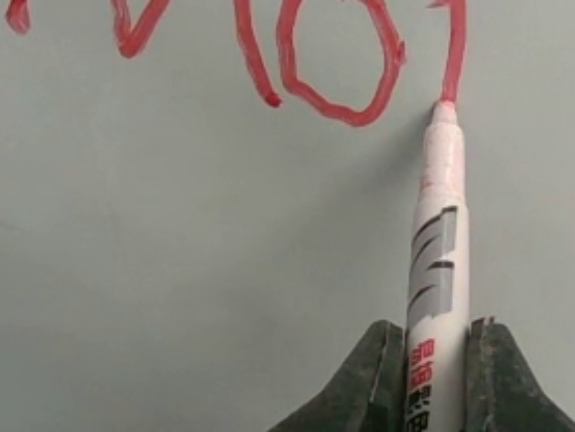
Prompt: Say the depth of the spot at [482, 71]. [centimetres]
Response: approx. 17.5 centimeters

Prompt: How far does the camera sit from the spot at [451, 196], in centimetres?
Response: approx. 15.9 centimeters

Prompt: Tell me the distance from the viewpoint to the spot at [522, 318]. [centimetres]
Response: approx. 21.7 centimeters

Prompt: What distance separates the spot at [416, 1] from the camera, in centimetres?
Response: approx. 16.7 centimeters

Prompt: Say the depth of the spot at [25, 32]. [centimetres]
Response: approx. 18.0 centimeters

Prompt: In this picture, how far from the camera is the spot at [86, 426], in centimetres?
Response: approx. 25.5 centimeters

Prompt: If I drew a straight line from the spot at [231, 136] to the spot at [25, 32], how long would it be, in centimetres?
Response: approx. 4.2 centimeters

